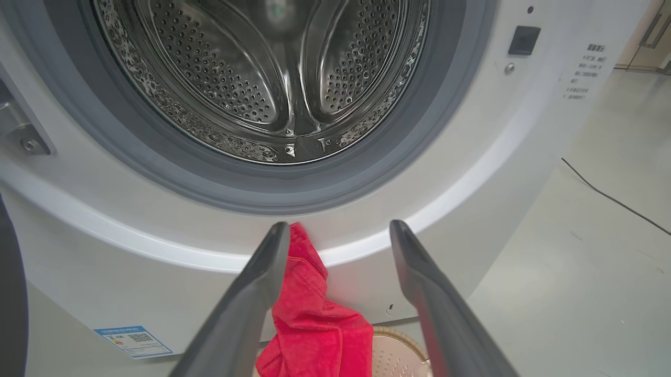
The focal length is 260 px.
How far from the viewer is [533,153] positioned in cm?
24.3

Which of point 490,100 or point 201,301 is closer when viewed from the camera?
point 490,100

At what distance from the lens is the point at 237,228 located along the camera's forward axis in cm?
25.0

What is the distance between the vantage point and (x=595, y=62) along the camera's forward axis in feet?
0.63

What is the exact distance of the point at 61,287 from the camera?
22.7cm

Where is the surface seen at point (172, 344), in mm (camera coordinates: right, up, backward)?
(-223, -225, -345)

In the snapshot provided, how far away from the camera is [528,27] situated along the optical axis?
0.17m

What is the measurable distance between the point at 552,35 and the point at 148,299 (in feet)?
1.40

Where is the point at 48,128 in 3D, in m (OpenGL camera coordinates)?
(-0.195, 0.036, -0.165)

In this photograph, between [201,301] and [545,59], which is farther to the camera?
[201,301]

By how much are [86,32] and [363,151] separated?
0.22 m

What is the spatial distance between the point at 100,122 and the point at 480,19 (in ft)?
0.91

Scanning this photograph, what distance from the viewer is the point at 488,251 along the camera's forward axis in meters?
0.34

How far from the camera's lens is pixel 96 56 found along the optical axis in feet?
0.58

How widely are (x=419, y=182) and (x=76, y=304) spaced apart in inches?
14.36

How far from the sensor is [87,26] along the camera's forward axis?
0.17m
